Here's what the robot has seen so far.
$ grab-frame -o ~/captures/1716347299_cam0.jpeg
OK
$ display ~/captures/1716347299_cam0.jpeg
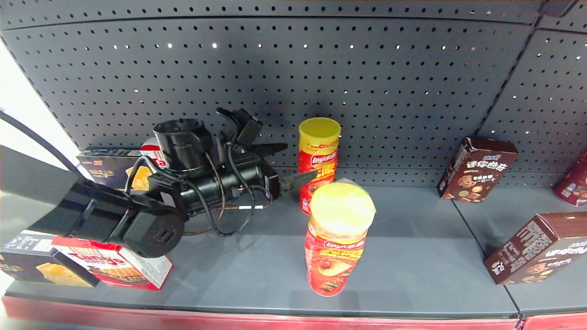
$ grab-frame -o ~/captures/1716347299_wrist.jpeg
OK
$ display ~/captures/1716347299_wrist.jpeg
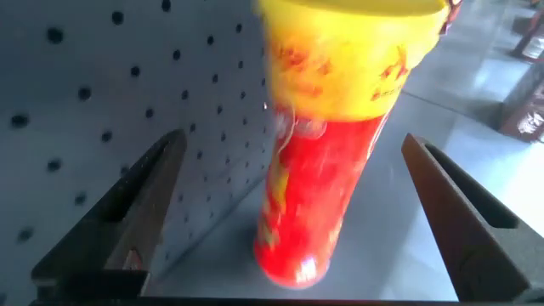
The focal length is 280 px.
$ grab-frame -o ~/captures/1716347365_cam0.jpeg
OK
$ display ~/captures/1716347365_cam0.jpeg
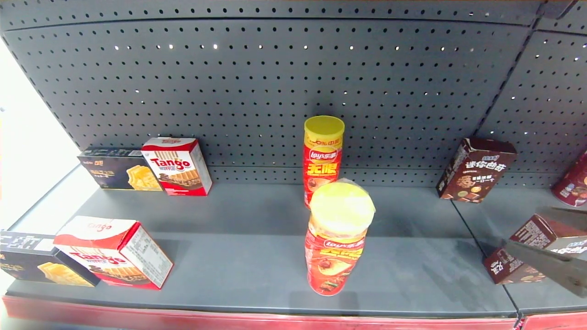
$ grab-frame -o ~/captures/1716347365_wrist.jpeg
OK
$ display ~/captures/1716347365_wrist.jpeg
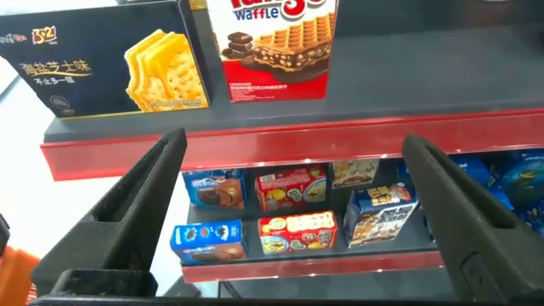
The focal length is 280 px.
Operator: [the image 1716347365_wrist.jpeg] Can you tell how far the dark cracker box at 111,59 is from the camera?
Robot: About 22.6 cm
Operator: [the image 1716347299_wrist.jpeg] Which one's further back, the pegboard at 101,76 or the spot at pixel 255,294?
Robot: The spot at pixel 255,294
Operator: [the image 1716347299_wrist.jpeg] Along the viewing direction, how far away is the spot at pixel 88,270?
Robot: About 6.4 cm
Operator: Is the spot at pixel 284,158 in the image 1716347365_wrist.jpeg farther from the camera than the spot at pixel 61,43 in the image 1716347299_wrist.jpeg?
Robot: Yes
